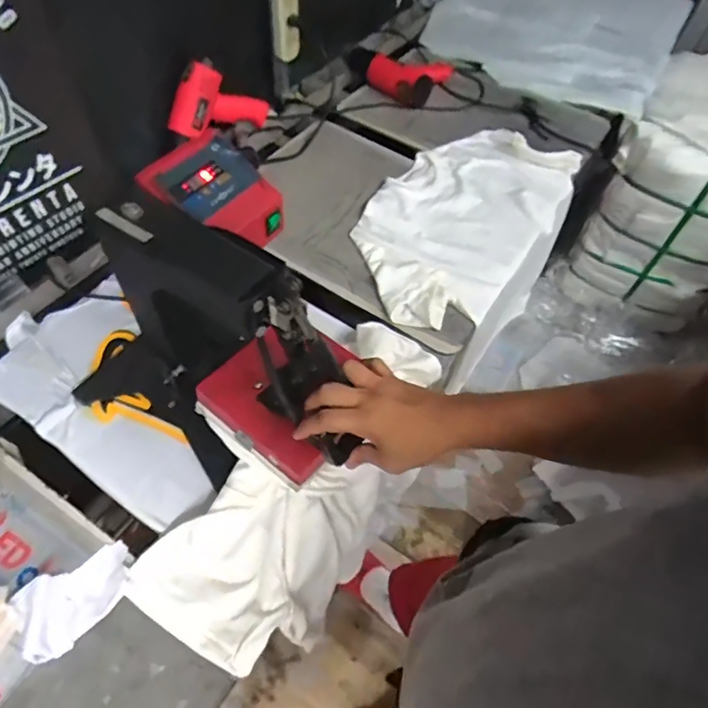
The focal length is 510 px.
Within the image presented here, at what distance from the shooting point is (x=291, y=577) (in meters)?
0.619

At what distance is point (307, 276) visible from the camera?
0.916 m

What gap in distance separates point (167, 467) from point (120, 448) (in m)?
0.071

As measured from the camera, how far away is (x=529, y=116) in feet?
4.201

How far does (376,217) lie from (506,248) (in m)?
0.262

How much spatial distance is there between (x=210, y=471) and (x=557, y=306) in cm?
173.3

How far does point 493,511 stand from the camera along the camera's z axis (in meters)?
1.594

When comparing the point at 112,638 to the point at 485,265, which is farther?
the point at 485,265

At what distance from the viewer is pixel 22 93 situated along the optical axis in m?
0.730

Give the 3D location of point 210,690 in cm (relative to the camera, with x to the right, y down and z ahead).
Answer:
(-16.1, 37.8, 57.4)

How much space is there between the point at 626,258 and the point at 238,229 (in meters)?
1.636

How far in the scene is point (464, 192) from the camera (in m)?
1.073

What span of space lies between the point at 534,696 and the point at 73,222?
0.937 metres

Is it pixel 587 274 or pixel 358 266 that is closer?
pixel 358 266

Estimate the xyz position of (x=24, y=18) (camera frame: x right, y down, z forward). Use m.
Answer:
(-0.440, -0.447, 0.682)

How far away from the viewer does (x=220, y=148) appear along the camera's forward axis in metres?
0.597

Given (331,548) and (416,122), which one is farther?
(416,122)

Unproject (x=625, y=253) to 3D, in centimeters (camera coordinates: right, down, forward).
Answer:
(96.3, -35.6, 181.0)

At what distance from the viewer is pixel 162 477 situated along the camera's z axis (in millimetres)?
695

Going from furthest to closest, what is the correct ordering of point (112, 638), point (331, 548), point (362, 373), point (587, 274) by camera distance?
point (587, 274)
point (331, 548)
point (112, 638)
point (362, 373)

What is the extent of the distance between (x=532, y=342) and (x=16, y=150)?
5.756 ft

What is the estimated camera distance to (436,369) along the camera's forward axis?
791 millimetres

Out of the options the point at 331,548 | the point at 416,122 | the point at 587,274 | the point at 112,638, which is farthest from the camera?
the point at 587,274
